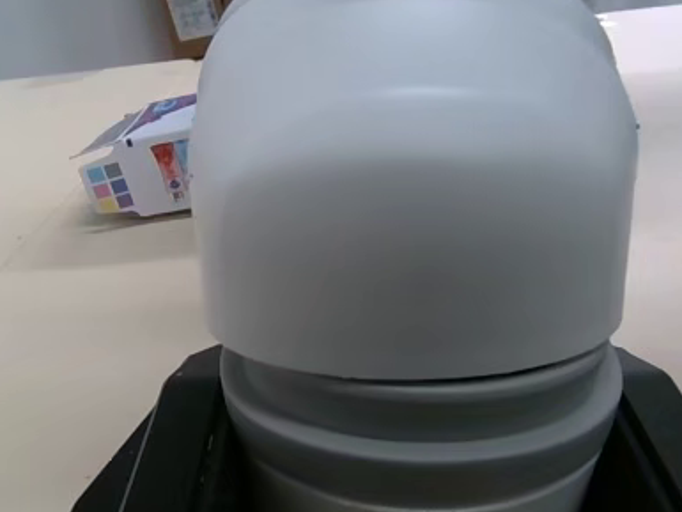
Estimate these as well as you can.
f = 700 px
Q: i need the depth for the box seen at (133,167)
A. 51.7cm B. 89.9cm C. 29.7cm D. 17.0cm
A: C. 29.7cm
Q: i need the depth for the spot at pixel (270,482)
A. 6.9cm B. 27.7cm C. 55.5cm D. 13.8cm
A: A. 6.9cm
Q: i need the depth for the spot at pixel (270,442)
A. 3.9cm B. 6.6cm
A: B. 6.6cm
